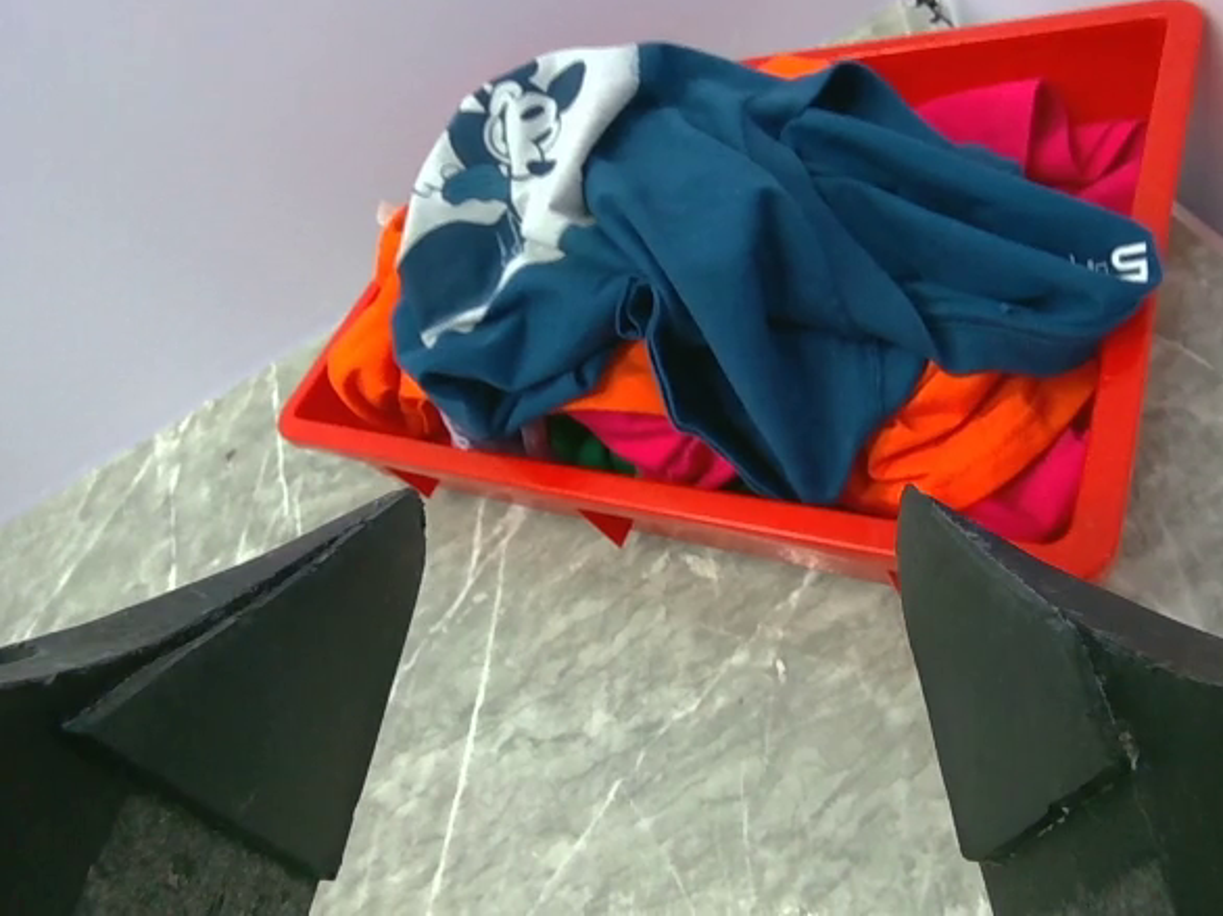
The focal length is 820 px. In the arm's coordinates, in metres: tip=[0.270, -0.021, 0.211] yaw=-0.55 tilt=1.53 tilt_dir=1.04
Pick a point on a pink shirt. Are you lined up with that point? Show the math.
Pink shirt: pixel (1023, 124)
Spot straight below the gripper: (914, 776)
Gap right in the picture: about 0.109 m
Gap up in the picture: about 0.279 m
Picture right, in the arm's axes = (cos(yaw), sin(yaw)) = (cos(-0.55), sin(-0.55)) = (0.853, -0.523)
Picture up, in the arm's axes = (-sin(yaw), cos(yaw)) = (0.523, 0.853)
Move = gap right * picture right + gap up * picture up = 0.109 * (0.853, -0.523) + 0.279 * (0.523, 0.853) = (0.239, 0.181) m
Goal = tip + move = (0.270, -0.021) + (0.239, 0.181) = (0.509, 0.160) m
Distance to move = sqrt(0.239^2 + 0.181^2) = 0.300 m
Lined up (within 0.02 m)? 0.300 >= 0.02, so no
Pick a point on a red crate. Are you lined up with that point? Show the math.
Red crate: pixel (710, 510)
Spot straight below the gripper: (914, 776)
Gap right in the picture: about -0.047 m
Gap up in the picture: about 0.084 m
Picture right, in the arm's axes = (cos(yaw), sin(yaw)) = (cos(-0.55), sin(-0.55)) = (0.853, -0.523)
Picture up, in the arm's axes = (-sin(yaw), cos(yaw)) = (0.523, 0.853)
Move = gap right * picture right + gap up * picture up = -0.047 * (0.853, -0.523) + 0.084 * (0.523, 0.853) = (0.004, 0.096) m
Goal = tip + move = (0.270, -0.021) + (0.004, 0.096) = (0.274, 0.075) m
Distance to move = sqrt(0.004^2 + 0.096^2) = 0.096 m
Lined up (within 0.02 m)? 0.096 >= 0.02, so no
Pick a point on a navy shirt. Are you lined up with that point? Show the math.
Navy shirt: pixel (794, 228)
Spot straight below the gripper: (914, 776)
Gap right in the picture: about 0.011 m, after correcting for the viewing angle (in raw pixels, the point is left of the landing spot)
Gap up in the picture: about 0.158 m
Picture right, in the arm's axes = (cos(yaw), sin(yaw)) = (cos(-0.55), sin(-0.55)) = (0.853, -0.523)
Picture up, in the arm's axes = (-sin(yaw), cos(yaw)) = (0.523, 0.853)
Move = gap right * picture right + gap up * picture up = 0.011 * (0.853, -0.523) + 0.158 * (0.523, 0.853) = (0.092, 0.129) m
Goal = tip + move = (0.270, -0.021) + (0.092, 0.129) = (0.362, 0.108) m
Distance to move = sqrt(0.092^2 + 0.129^2) = 0.158 m
Lined up (within 0.02 m)? 0.158 >= 0.02, so no
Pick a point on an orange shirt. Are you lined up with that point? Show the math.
Orange shirt: pixel (981, 426)
Spot straight below the gripper: (914, 776)
Gap right in the picture: about 0.054 m
Gap up in the picture: about 0.109 m
Picture right, in the arm's axes = (cos(yaw), sin(yaw)) = (cos(-0.55), sin(-0.55)) = (0.853, -0.523)
Picture up, in the arm's axes = (-sin(yaw), cos(yaw)) = (0.523, 0.853)
Move = gap right * picture right + gap up * picture up = 0.054 * (0.853, -0.523) + 0.109 * (0.523, 0.853) = (0.103, 0.065) m
Goal = tip + move = (0.270, -0.021) + (0.103, 0.065) = (0.373, 0.044) m
Distance to move = sqrt(0.103^2 + 0.065^2) = 0.122 m
Lined up (within 0.02 m)? 0.122 >= 0.02, so no
